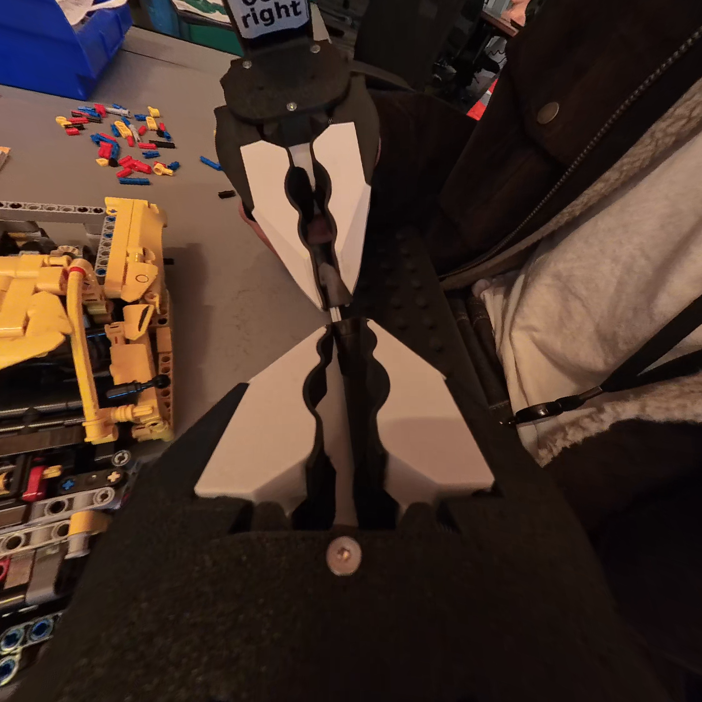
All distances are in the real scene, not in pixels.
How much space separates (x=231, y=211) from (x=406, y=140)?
179mm

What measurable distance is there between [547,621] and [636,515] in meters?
0.191

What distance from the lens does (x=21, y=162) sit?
256 mm

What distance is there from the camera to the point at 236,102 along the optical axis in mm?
166

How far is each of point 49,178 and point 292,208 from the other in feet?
0.857

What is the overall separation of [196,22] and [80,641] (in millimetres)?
872

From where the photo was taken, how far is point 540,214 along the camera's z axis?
9.83 inches

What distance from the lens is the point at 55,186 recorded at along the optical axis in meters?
0.251

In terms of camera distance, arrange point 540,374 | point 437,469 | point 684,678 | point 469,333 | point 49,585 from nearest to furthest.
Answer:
point 437,469 → point 49,585 → point 684,678 → point 540,374 → point 469,333

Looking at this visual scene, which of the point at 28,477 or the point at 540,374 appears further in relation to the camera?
the point at 540,374

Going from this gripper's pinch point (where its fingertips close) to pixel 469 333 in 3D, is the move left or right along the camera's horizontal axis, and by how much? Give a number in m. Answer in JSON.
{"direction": "right", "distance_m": 0.136}

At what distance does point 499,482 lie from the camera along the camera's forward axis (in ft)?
0.215

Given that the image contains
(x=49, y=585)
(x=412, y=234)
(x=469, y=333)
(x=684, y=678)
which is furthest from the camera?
(x=469, y=333)

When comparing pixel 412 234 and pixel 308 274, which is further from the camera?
pixel 412 234

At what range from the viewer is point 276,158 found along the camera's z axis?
161 mm

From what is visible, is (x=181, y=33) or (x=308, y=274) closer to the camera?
(x=308, y=274)

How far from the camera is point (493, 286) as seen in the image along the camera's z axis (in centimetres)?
36.4

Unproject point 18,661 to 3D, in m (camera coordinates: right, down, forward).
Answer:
(-0.114, 0.107, 0.101)

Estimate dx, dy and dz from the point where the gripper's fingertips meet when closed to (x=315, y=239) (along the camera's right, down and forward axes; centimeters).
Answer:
(-2.8, -7.3, 7.8)

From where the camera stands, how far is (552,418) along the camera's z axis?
23.9 cm

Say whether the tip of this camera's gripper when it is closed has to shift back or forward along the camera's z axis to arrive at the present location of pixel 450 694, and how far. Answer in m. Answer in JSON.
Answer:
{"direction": "back", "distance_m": 0.116}

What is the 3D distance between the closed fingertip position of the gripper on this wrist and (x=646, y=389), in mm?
201

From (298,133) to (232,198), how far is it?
6.28 inches

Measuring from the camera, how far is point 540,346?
265 mm

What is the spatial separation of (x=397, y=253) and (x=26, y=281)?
25.0 cm

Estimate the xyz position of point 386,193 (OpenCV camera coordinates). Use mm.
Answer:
(34, -153, 286)

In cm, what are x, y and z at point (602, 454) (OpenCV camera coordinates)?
(16.4, 6.8, 19.3)
